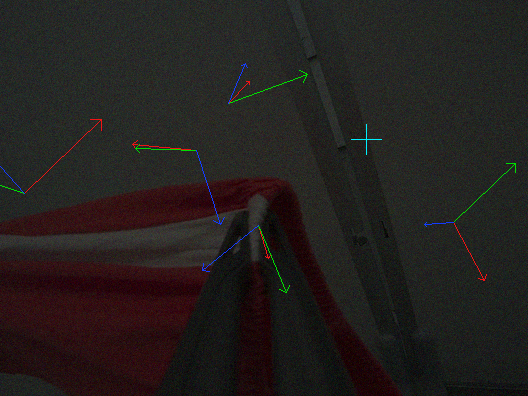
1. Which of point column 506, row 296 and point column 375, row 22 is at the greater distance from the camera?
point column 506, row 296
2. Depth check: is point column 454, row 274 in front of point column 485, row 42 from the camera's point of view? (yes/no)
No.
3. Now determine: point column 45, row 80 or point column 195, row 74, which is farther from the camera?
point column 45, row 80
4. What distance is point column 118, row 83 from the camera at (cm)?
44.0
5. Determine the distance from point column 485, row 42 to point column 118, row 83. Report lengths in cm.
51.9
